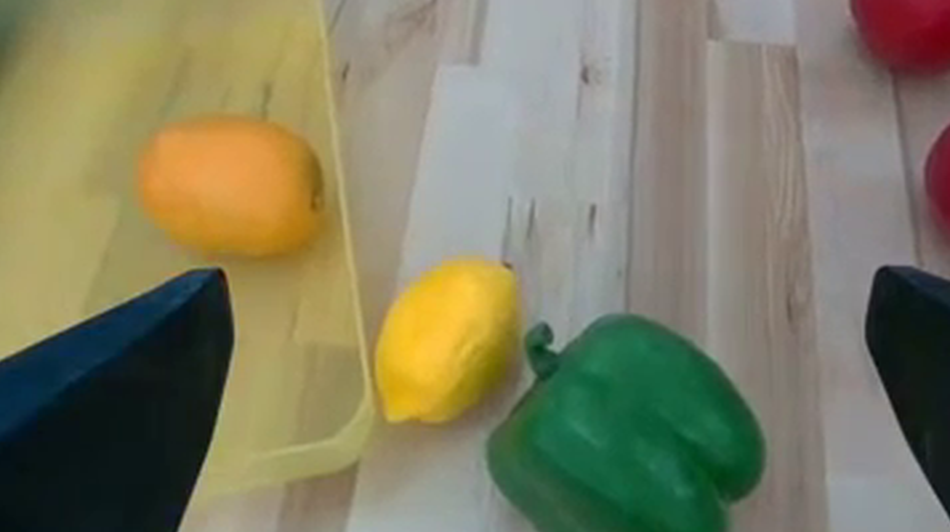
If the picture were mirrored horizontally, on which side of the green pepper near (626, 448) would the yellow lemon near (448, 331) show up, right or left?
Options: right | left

right

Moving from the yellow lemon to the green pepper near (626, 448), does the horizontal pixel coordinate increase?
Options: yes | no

yes

